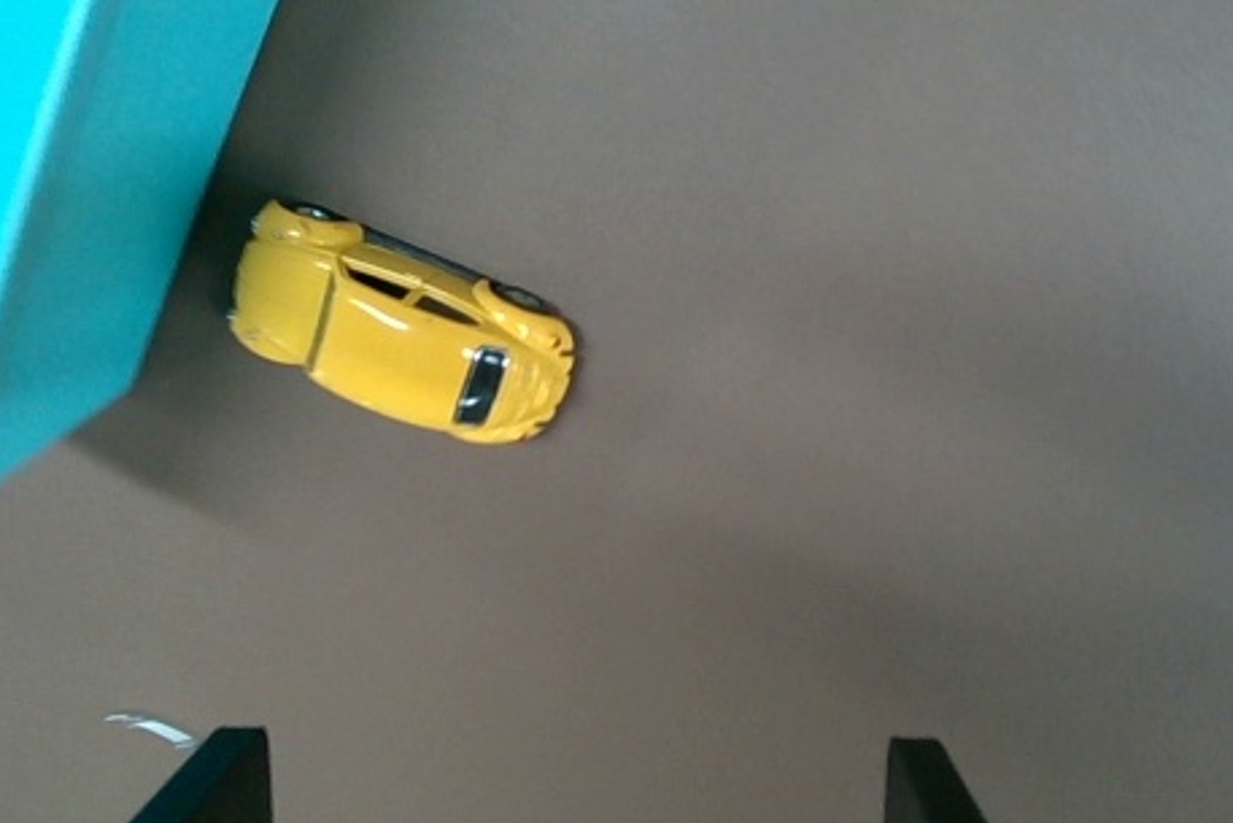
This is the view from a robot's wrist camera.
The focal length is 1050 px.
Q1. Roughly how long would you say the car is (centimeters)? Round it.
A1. 10

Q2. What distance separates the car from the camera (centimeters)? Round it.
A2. 30

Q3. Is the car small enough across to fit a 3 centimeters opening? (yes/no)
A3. No

